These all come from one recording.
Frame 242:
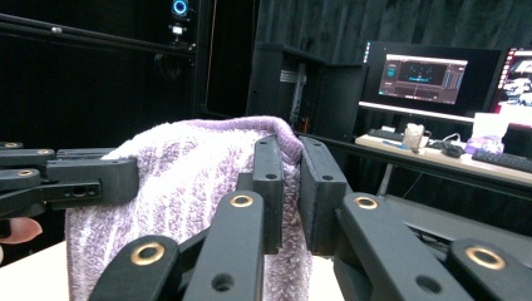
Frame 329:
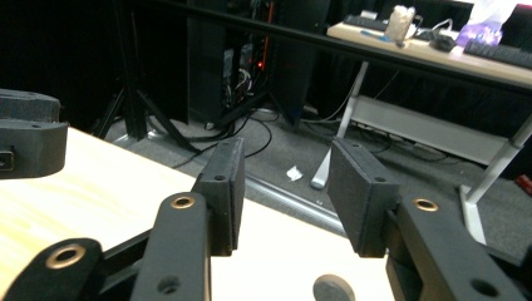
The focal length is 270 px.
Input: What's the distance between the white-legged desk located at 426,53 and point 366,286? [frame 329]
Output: approx. 85.3 cm
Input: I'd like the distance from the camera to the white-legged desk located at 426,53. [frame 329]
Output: approx. 89.8 cm
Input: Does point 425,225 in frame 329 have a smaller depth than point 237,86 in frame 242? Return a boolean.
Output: true
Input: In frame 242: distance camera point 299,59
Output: approx. 183.6 cm
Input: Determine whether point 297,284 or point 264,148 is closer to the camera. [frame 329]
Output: point 297,284
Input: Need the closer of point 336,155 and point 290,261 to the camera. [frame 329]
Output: point 336,155
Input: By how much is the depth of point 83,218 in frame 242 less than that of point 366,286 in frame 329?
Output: 19.3 cm
